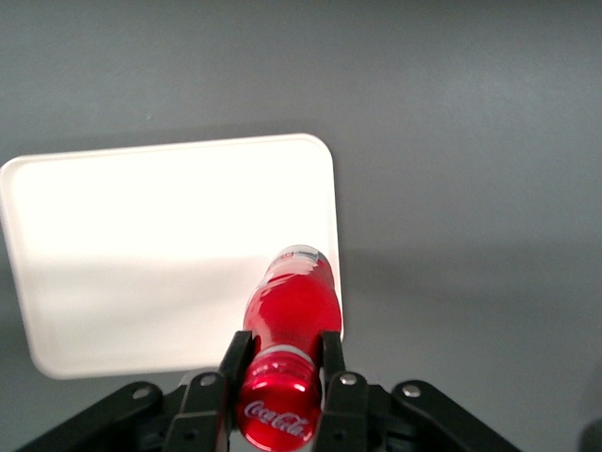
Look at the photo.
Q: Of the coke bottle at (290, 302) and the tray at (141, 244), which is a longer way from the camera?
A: the tray
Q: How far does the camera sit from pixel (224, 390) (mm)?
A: 108 millimeters
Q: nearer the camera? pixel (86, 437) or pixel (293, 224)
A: pixel (86, 437)
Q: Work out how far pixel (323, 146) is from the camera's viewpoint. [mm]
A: 415 millimeters
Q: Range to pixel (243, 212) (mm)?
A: 428 millimeters
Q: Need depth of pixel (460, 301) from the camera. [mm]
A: 453 millimeters
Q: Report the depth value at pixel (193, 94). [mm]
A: 407 millimeters
